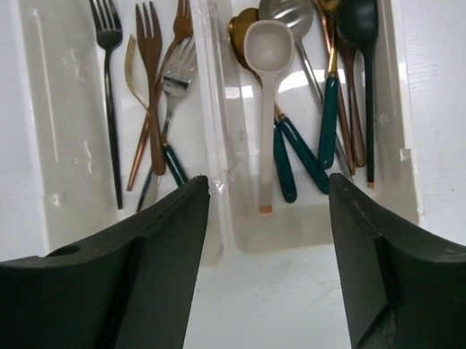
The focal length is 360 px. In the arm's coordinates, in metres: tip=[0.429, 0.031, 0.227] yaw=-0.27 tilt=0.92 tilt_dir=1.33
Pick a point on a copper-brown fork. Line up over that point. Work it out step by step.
Copper-brown fork: pixel (182, 23)
Where the gripper would land: (284, 164)
Error right in the picture ≈ -0.094 m
Error up in the picture ≈ 0.132 m
Picture right, in the arm's axes = (cos(yaw), sin(yaw)) = (cos(-0.27), sin(-0.27)) = (0.964, -0.267)
Picture up, in the arm's axes = (-sin(yaw), cos(yaw)) = (0.267, 0.964)
Move = error right * picture right + error up * picture up = -0.094 * (0.964, -0.267) + 0.132 * (0.267, 0.964) = (-0.055, 0.152) m
New position = tip + move = (0.429, 0.031) + (-0.055, 0.152) = (0.374, 0.183) m
Length of the move = sqrt((-0.055)^2 + 0.152^2) = 0.162 m
Lined up before moving (within 0.02 m)? 0.162 >= 0.02, so no
